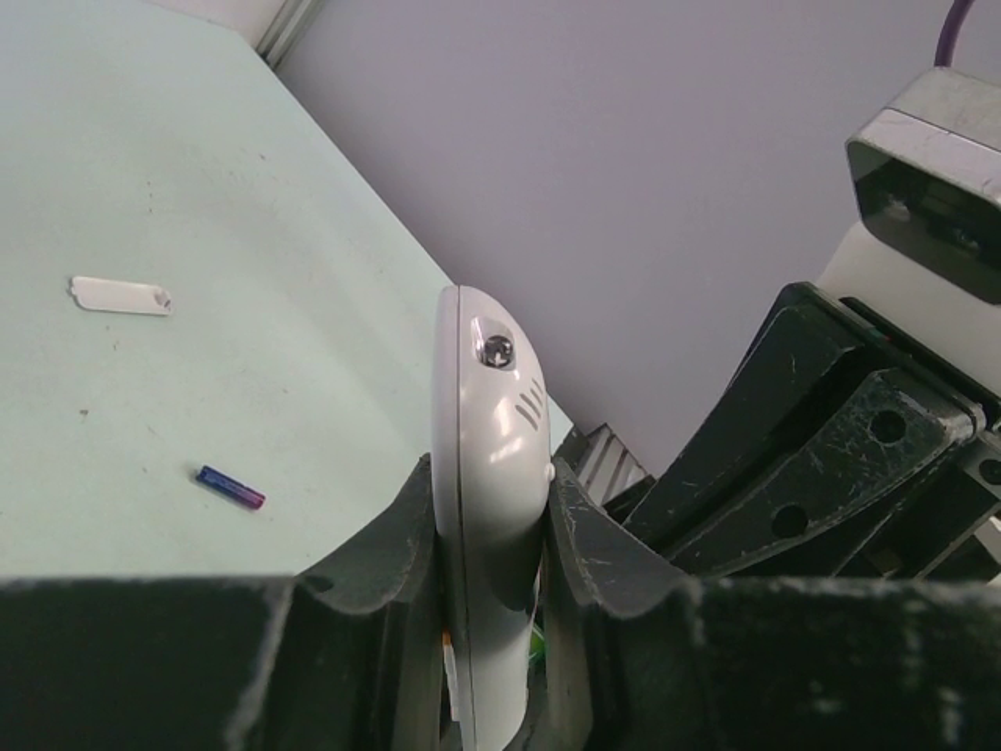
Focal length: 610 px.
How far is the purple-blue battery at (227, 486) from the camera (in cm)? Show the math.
Real size ≈ 4.3 cm
Opposite edges: (198, 471), (262, 505)
Size in the image = √((262 − 198)² + (505 − 471)²) = 72 px
Depth = focal length × real size / size in the image = 610 × 4.3 / 72 = 36.4 cm
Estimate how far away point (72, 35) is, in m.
0.558
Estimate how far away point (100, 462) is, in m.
0.338
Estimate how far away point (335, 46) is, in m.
0.868
